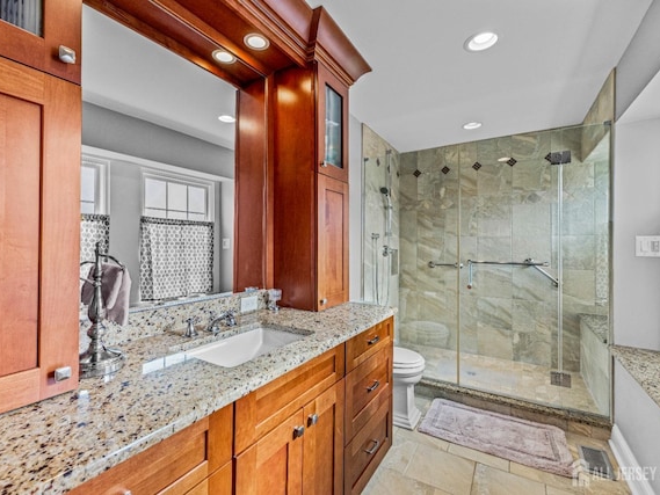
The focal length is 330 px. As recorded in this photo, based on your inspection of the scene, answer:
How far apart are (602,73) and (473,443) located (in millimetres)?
2426

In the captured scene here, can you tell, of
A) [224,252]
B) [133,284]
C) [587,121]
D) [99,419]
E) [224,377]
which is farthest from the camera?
[587,121]

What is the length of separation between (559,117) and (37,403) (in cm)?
352

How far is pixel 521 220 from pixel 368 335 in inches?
94.7

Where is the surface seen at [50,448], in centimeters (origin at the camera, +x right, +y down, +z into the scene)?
(-53, 38, 60)

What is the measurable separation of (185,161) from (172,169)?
0.09m

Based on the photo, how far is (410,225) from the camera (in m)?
3.71

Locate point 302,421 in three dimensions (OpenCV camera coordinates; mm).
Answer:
(-101, 626, 1170)

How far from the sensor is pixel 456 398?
8.61 feet

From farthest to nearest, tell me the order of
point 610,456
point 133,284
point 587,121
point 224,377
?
point 587,121
point 610,456
point 133,284
point 224,377

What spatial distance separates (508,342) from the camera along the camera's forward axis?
3301 mm

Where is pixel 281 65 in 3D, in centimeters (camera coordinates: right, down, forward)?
(-27, -101, 180)

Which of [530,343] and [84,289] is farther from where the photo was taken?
[530,343]

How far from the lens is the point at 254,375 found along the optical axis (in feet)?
3.09

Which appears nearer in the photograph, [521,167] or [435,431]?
[435,431]

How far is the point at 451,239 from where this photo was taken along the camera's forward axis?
355 cm

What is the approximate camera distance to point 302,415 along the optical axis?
3.84 feet

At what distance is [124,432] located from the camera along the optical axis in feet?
2.15

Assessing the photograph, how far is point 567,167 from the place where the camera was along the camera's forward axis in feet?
9.62

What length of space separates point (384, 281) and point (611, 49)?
2258 millimetres

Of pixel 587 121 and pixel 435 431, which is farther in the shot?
pixel 587 121

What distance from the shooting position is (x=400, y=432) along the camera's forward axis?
2.21m

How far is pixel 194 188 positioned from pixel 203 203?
0.28ft
